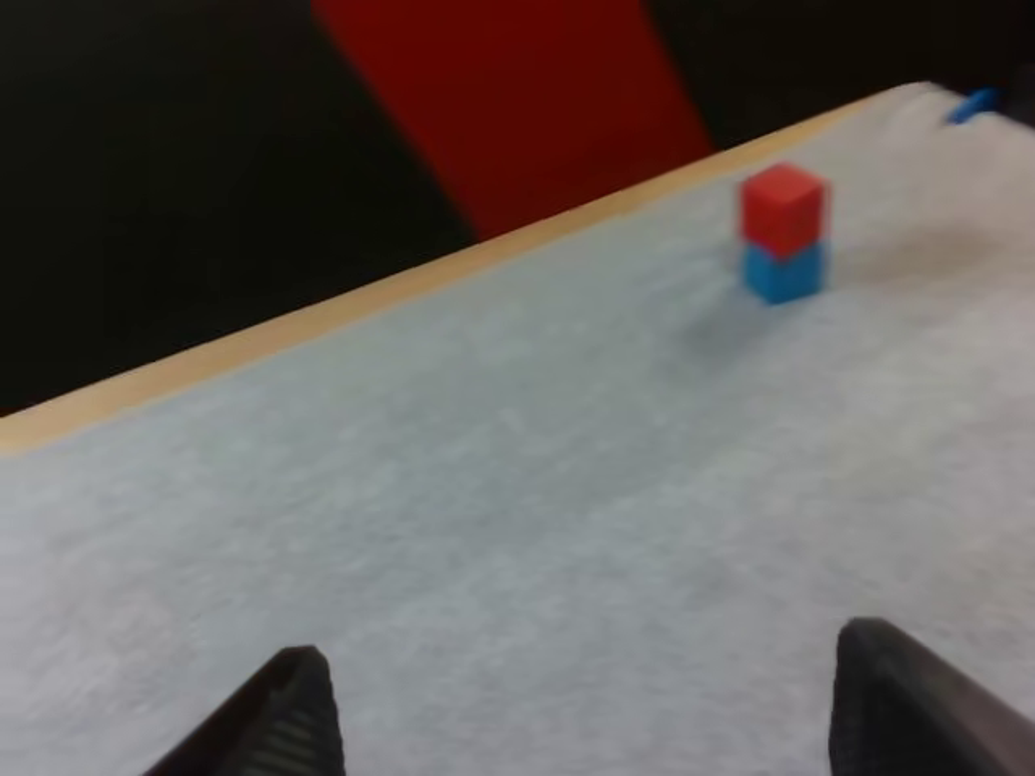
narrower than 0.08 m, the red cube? yes
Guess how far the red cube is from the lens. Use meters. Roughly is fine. 0.60 m
